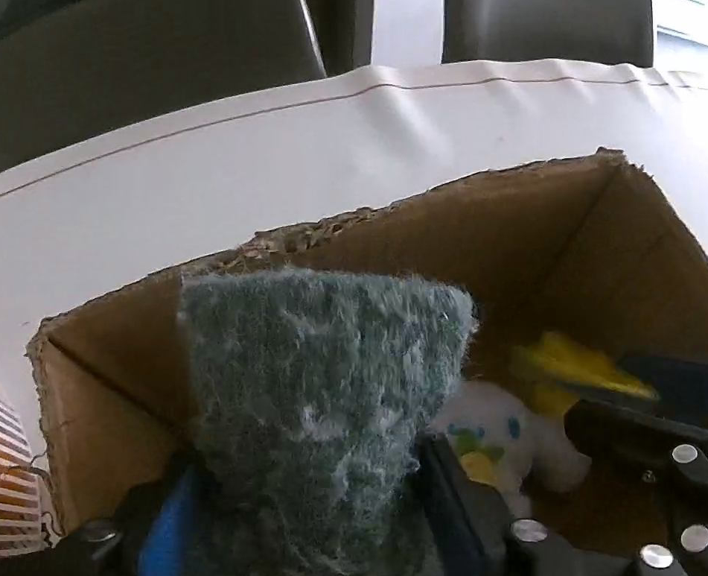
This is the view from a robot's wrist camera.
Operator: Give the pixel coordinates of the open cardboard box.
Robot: [653, 236]
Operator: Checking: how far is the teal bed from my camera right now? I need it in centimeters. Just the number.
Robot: not in frame
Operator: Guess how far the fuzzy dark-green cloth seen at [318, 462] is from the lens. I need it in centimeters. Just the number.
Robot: 9
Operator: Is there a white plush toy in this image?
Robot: yes
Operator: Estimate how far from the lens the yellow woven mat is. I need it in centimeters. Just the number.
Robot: yellow woven mat not visible
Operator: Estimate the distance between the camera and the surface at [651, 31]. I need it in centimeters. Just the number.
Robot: 49
